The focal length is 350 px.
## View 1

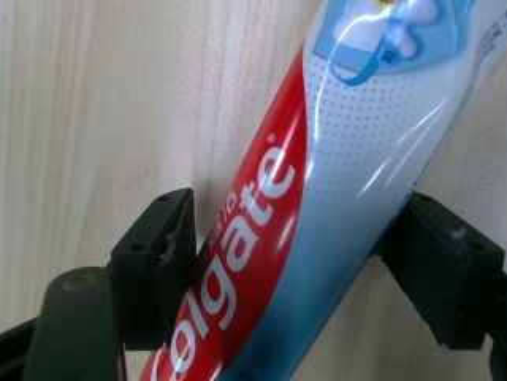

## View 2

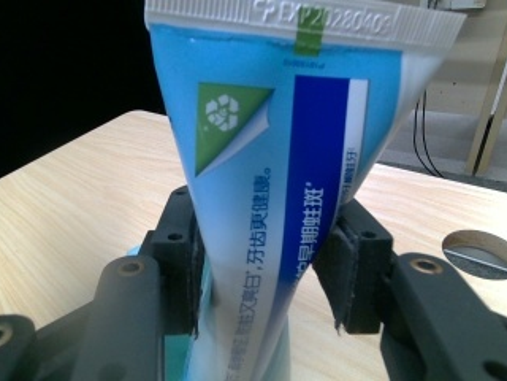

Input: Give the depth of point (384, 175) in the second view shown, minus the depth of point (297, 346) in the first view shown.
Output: 28.4 cm
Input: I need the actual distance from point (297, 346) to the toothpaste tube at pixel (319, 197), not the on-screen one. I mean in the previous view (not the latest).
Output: Around 3.7 cm
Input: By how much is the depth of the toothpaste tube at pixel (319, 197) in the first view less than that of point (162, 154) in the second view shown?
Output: 39.3 cm
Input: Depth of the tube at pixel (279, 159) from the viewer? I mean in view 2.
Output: Around 6.6 cm
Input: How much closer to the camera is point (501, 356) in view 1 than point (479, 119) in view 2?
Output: 122.9 cm
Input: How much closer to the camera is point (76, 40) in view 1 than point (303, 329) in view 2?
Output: 12.5 cm
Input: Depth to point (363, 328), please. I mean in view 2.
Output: Around 8.3 cm
